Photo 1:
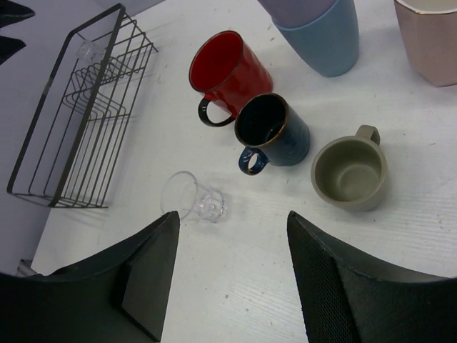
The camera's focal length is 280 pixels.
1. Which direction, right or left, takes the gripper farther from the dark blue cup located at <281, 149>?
left
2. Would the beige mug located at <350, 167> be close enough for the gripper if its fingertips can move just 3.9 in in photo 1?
No.
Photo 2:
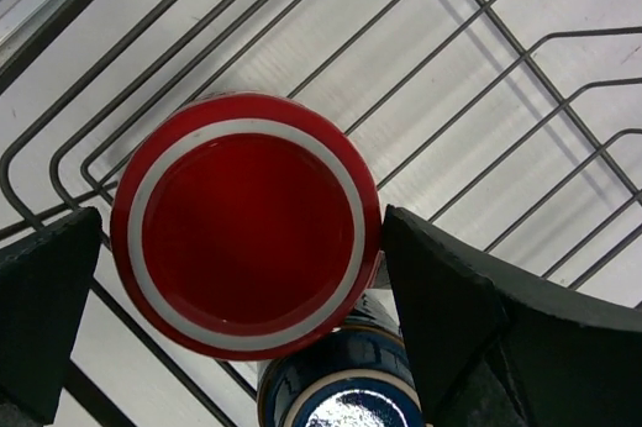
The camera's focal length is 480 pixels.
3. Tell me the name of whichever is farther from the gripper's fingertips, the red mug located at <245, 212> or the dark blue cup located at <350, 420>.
dark blue cup
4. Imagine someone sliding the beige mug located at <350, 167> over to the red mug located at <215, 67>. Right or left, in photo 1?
left
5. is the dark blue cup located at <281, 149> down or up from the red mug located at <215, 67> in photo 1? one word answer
down
